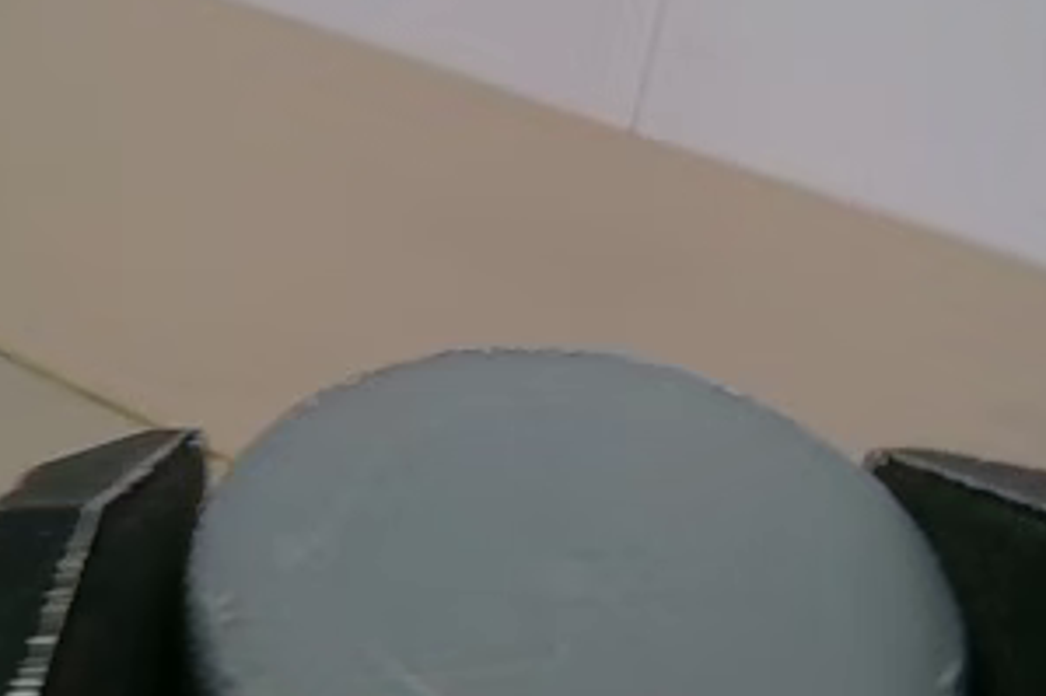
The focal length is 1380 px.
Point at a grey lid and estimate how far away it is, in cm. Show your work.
Position in the image: (502, 540)
Edges: (194, 671), (960, 671)
Apparent span = 960 − 194 = 766 px
Physical span ≈ 4.2 cm
Distance = focal length × physical span ÷ apparent span = 1380 × 4.2 ÷ 766 = 7.6 cm
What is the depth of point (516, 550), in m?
0.08
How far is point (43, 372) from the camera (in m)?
0.42
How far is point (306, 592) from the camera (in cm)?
7.6
